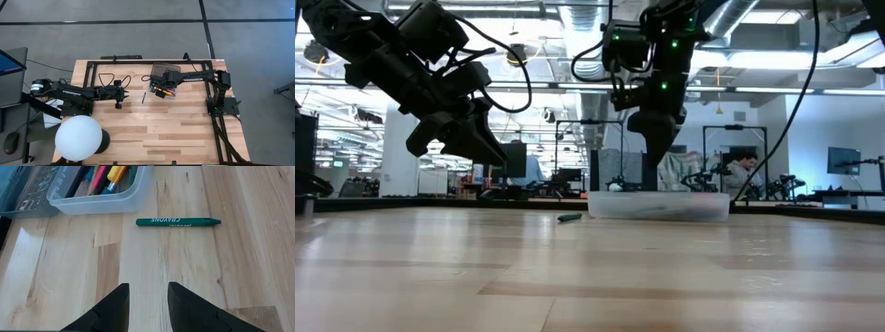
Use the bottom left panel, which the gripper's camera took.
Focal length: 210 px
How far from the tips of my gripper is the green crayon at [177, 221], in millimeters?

approx 125 mm

